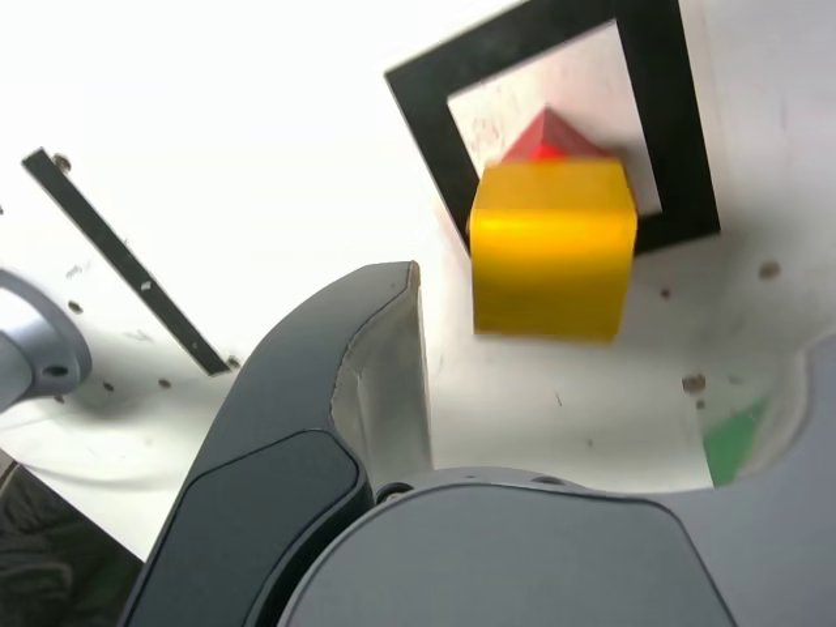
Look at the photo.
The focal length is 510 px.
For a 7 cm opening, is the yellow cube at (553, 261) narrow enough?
Yes
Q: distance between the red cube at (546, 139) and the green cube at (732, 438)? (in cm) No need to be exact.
19
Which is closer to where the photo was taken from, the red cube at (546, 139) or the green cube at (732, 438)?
red cube
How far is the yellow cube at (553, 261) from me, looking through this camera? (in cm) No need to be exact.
13
